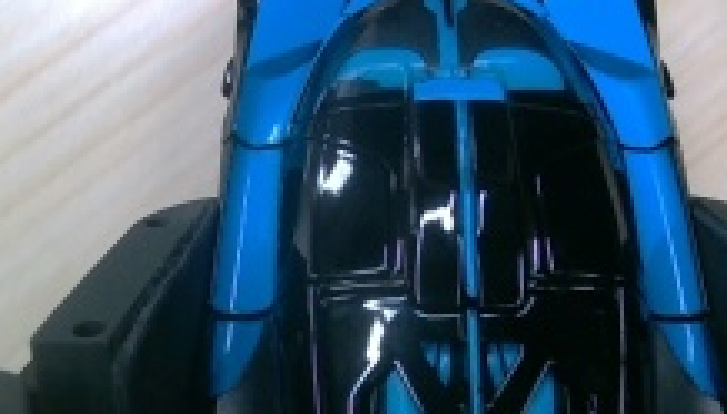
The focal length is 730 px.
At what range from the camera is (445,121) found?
84mm

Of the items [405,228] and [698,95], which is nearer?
[405,228]

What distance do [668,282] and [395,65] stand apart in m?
0.041

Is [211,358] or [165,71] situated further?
[165,71]

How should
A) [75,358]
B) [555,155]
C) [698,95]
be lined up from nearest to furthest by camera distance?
[75,358] < [555,155] < [698,95]

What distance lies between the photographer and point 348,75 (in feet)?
0.293

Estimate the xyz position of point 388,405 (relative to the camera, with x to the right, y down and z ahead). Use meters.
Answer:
(0.003, 0.020, 0.073)

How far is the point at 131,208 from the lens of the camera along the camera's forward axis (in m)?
0.137

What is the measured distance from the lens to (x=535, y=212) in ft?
0.265

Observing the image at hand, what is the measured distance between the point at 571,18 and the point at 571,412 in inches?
2.01

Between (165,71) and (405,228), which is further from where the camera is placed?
(165,71)

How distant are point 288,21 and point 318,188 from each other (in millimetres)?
26

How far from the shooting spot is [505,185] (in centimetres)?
8.1

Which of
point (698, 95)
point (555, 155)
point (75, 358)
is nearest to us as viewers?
point (75, 358)

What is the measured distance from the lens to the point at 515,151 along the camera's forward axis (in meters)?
0.083

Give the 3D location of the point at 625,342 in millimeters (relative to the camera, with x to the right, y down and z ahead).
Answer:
(28, 14, 76)

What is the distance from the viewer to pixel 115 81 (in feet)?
0.495

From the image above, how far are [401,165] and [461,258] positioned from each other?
0.51 inches

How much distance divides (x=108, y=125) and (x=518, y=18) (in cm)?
8.9

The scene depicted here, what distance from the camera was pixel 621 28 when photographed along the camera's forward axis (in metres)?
0.095

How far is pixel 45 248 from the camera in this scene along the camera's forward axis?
0.440 ft

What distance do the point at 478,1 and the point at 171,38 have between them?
0.278 feet

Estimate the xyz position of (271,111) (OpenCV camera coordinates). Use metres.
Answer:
(-0.011, -0.012, 0.090)
